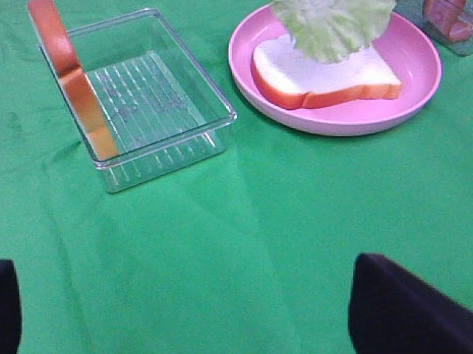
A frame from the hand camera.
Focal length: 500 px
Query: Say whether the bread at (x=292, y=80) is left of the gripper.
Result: No
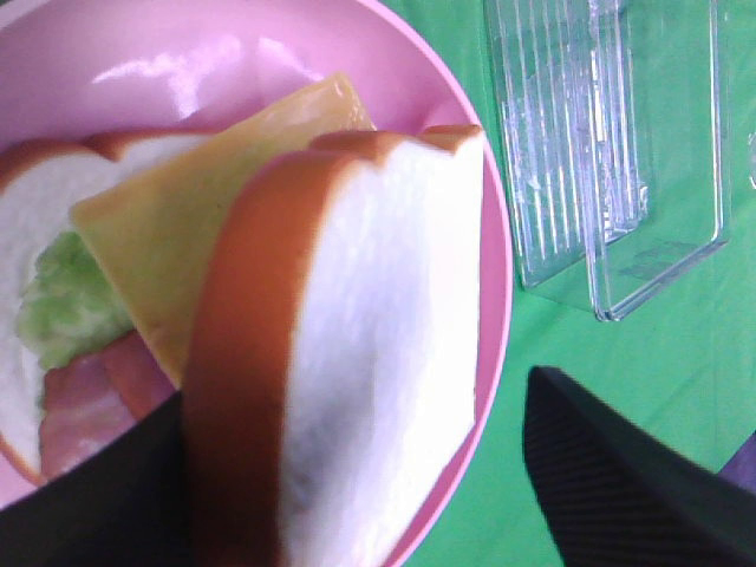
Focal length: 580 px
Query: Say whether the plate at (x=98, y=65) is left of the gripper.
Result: Yes
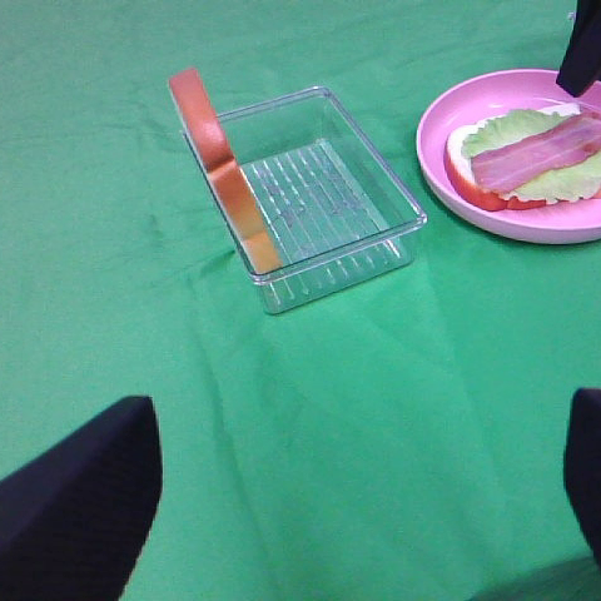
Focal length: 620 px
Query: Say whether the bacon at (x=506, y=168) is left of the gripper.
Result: No
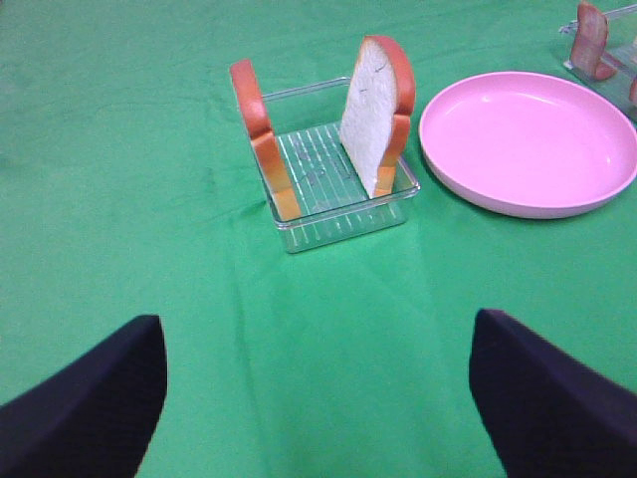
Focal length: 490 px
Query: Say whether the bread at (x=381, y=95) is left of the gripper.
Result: No
